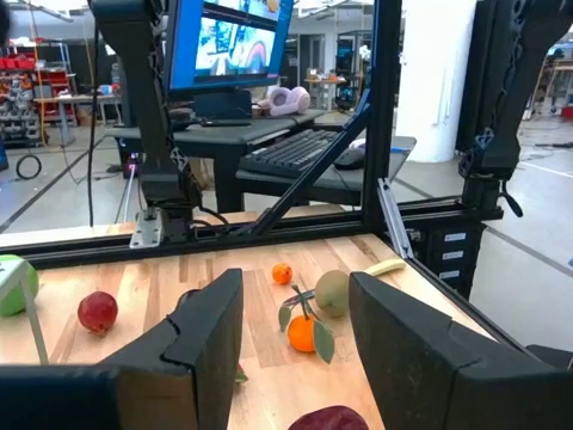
[INFO] distance from camera to the surface at x=242, y=63: 116 centimeters.
[INFO] front-most of the surface at x=297, y=393, the surface at x=454, y=83: The surface at x=297, y=393.
[INFO] depth of the surface at x=18, y=330: 46 centimeters.
